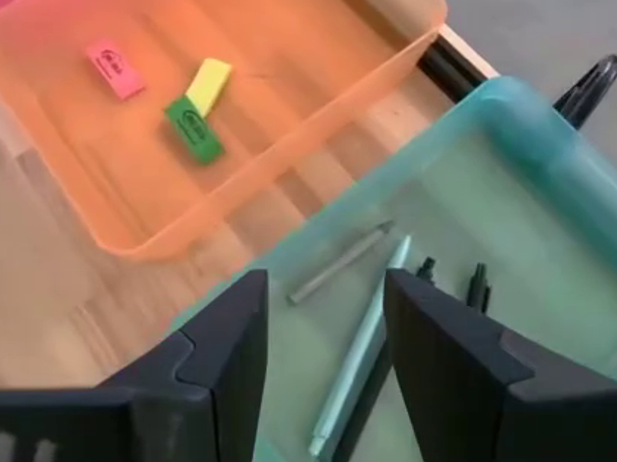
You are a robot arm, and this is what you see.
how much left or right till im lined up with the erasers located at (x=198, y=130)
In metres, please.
Close to 0.074m to the left.
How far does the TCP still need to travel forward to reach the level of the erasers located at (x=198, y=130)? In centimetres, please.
23.4cm more.
